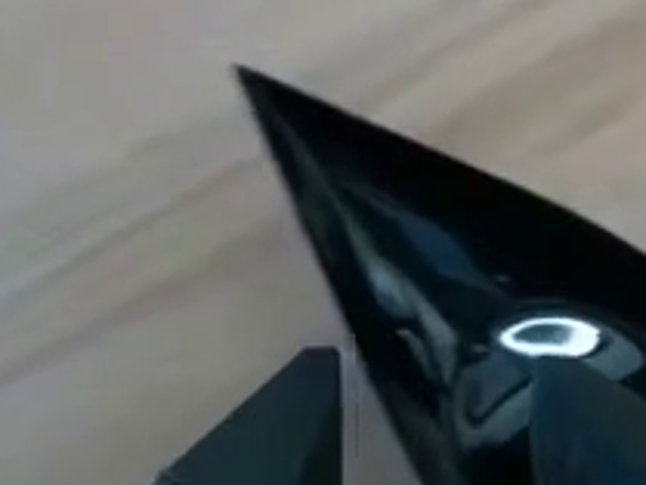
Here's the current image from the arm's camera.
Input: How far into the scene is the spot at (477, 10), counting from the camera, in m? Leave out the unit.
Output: 0.161
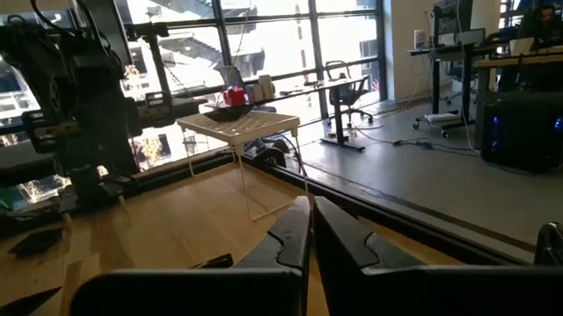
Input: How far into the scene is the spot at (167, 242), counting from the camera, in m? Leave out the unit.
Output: 0.465
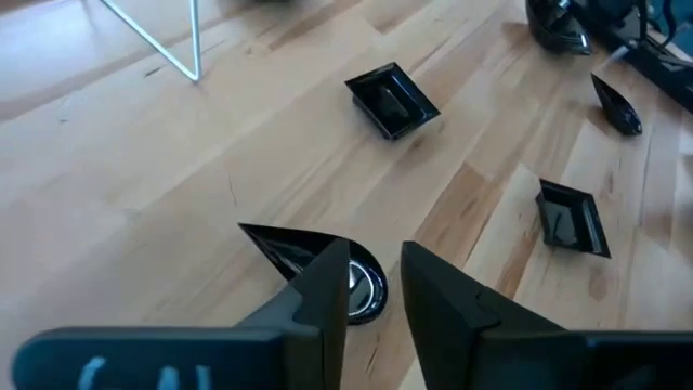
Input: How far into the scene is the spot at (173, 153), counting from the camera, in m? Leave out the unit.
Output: 0.219
